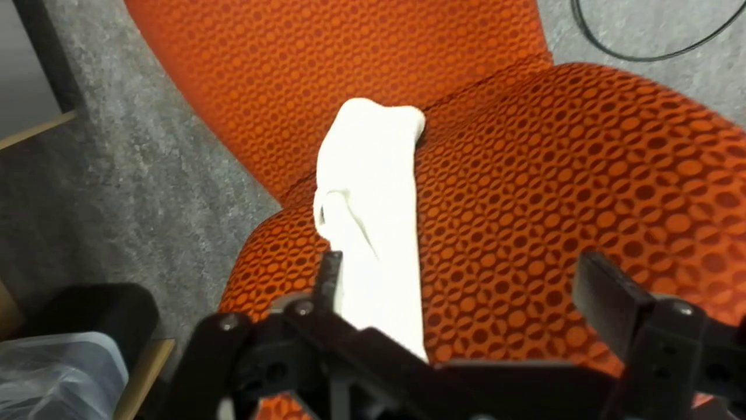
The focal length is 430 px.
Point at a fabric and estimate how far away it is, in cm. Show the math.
Position in the image: (373, 170)
Endpoints: (317, 231), (416, 229)
Span in the image = √((416 − 317)² + (231 − 229)²) = 99 px
Real span ≈ 10.3 cm
Distance = focal length × real span ÷ span in the image = 430 × 10.3 ÷ 99 = 44.7 cm
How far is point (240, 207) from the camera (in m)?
1.34
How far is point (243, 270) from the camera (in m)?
0.47
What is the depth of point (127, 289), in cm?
146.2
